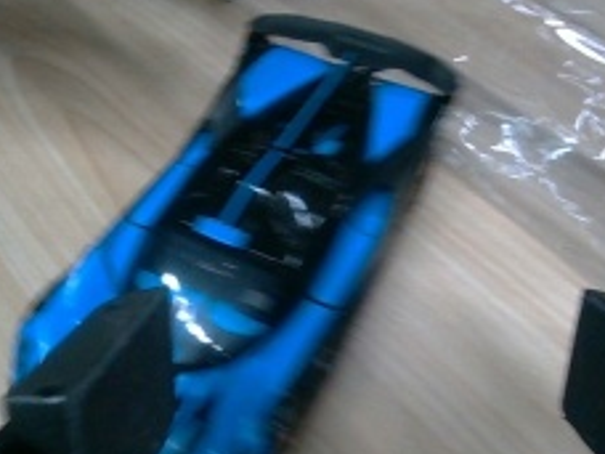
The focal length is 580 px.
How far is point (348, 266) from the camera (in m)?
0.142
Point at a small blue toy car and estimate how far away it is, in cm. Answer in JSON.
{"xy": [256, 227], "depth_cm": 14.4}
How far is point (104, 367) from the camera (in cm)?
7.1
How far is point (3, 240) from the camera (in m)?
0.172
